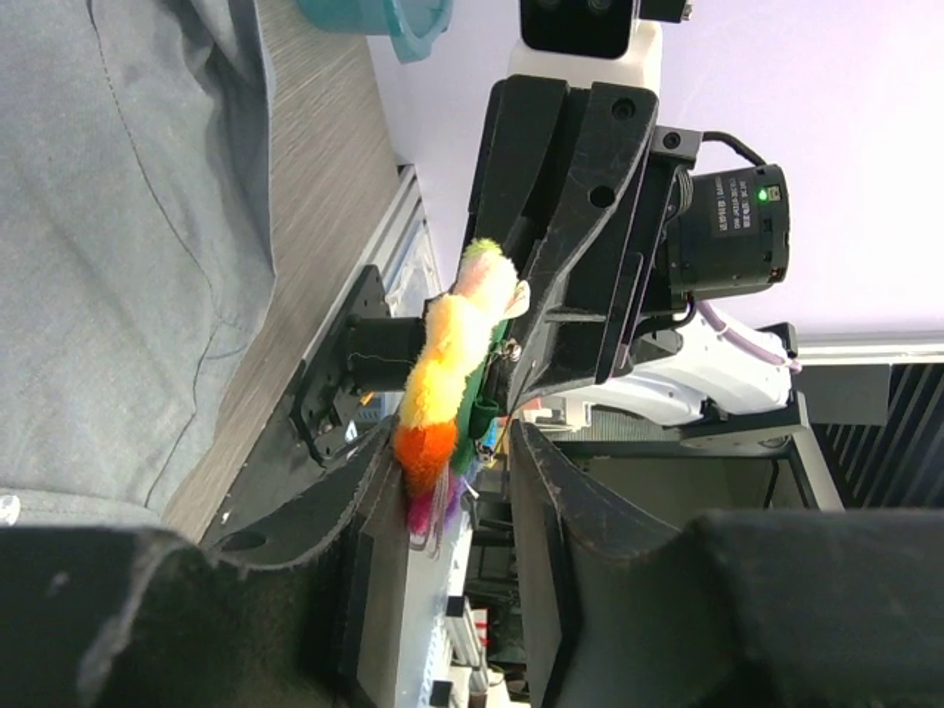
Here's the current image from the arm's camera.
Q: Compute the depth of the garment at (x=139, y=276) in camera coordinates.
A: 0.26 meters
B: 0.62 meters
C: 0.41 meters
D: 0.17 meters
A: A
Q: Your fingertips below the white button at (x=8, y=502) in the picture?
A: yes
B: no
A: B
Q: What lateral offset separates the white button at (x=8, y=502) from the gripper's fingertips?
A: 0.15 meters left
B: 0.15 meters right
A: A
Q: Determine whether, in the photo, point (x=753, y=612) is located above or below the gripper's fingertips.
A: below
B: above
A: A
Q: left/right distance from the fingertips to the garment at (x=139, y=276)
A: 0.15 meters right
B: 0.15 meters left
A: B
